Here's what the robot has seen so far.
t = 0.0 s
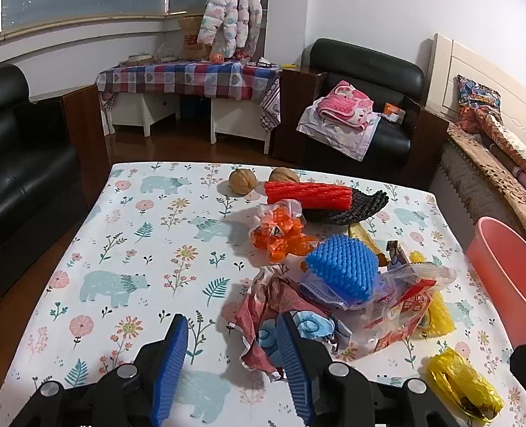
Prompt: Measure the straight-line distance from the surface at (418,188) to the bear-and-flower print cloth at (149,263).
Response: 1473 mm

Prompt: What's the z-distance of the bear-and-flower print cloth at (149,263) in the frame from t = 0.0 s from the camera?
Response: 231 mm

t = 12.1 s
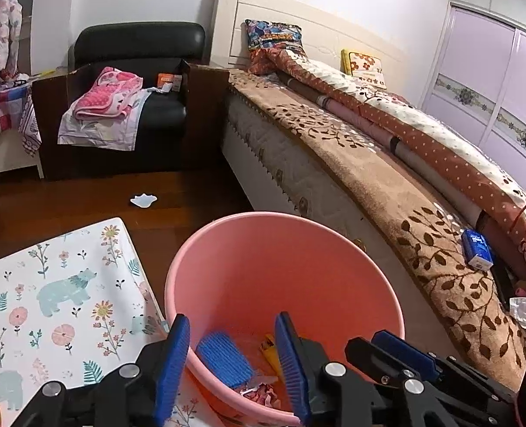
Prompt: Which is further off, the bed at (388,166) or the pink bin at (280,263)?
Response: The bed

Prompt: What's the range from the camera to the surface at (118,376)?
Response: 63 mm

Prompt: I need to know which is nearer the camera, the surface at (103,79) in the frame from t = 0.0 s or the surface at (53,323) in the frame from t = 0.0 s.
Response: The surface at (53,323) in the frame from t = 0.0 s

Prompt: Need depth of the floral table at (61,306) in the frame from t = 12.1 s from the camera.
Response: 183 mm

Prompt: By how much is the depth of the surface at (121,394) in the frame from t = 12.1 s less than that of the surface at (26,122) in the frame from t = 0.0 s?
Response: 734 mm

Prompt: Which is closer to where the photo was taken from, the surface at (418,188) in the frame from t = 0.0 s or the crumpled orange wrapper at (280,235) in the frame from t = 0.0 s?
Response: The crumpled orange wrapper at (280,235) in the frame from t = 0.0 s

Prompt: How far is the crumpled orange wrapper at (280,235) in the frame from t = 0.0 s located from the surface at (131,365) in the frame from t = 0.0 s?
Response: 180 mm

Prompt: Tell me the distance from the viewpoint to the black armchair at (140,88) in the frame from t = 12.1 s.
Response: 1166 mm

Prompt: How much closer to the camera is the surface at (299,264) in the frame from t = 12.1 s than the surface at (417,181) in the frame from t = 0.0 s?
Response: 981 mm

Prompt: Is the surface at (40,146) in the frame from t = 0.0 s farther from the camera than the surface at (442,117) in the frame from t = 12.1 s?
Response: No

